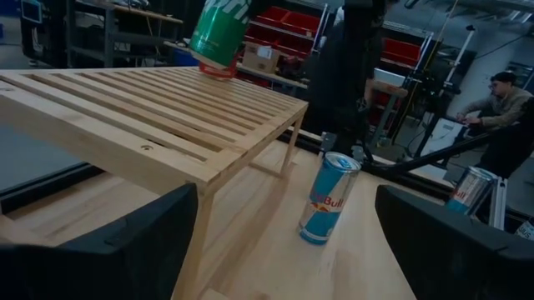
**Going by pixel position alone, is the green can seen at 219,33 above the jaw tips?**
yes

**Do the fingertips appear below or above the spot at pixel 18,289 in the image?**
above

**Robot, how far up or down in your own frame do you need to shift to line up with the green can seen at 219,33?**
up by 8.4 cm

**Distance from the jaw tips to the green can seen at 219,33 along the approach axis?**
~31.9 cm

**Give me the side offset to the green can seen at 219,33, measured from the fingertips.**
left by 8.2 cm

